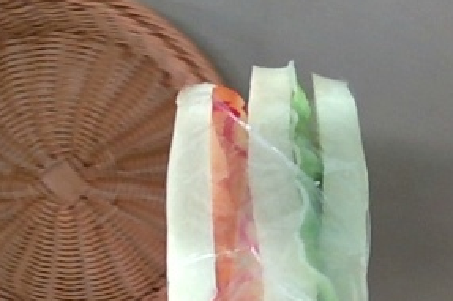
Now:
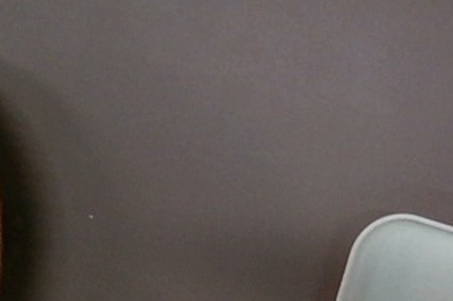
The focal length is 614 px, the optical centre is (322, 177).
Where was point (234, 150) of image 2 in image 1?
[413, 47]
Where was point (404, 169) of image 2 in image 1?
out of view
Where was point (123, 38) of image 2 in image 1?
out of view
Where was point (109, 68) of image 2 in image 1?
out of view
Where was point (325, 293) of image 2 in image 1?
out of view
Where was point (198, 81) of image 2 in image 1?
out of view
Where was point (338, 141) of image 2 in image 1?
out of view
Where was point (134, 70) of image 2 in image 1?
out of view
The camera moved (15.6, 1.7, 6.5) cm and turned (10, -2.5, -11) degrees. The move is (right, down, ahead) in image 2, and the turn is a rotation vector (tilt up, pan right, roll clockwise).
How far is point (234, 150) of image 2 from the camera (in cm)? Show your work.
In image 1: (413, 47)
Lens distortion: small
Without the rotation = (413, 47) rotated by (-10, 2.5, 11) degrees = (451, 177)
Parallax in x = 451 − 234 = 217 px
Pixels from centre = 451 − 322 = 129 px
Depth = (focal length × move right − pixels from centre × move ahead) / parallax = (614 × 15.6 − 129 × 6.5) / 217 = (9578.4 − 838.5) / 217 = 8739.9 / 217 = 40.3 cm
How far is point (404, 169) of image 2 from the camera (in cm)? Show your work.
In image 1: out of view, so can't triangulate
Depth ≈ 39.4 cm
